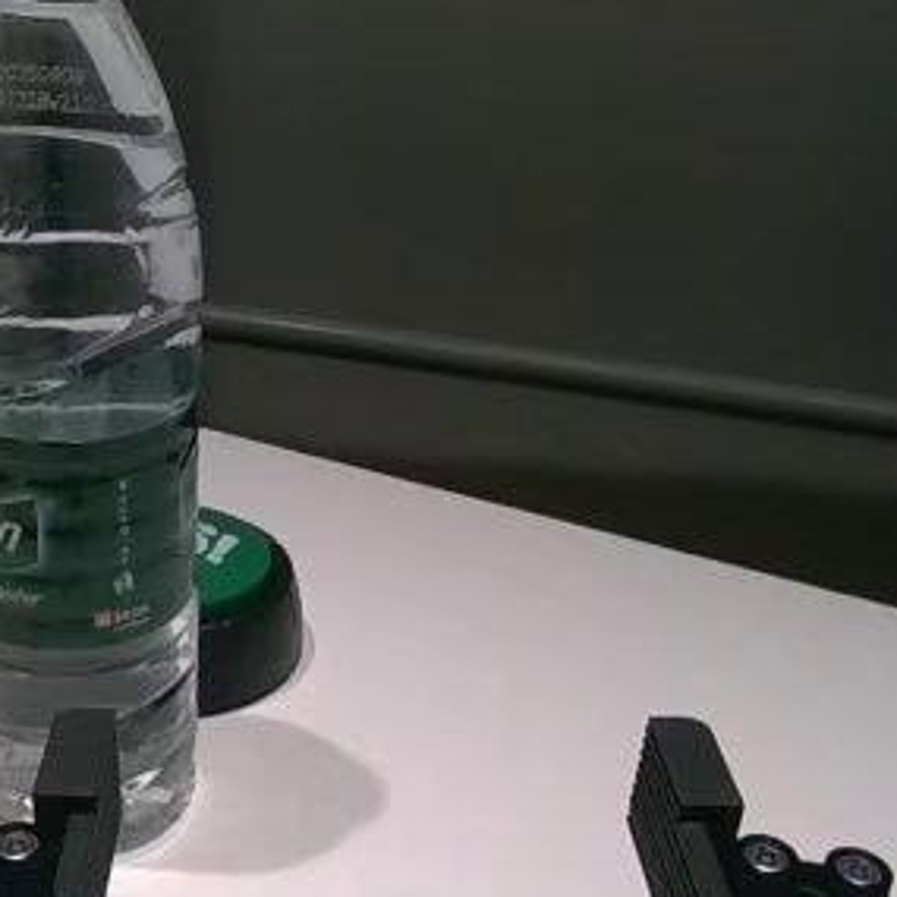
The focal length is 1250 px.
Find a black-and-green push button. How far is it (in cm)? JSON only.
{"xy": [250, 612], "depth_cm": 38.8}
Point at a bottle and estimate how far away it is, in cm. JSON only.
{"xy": [55, 221], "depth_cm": 24.6}
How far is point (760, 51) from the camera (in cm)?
79.2
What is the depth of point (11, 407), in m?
0.260
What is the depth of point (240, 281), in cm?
97.3
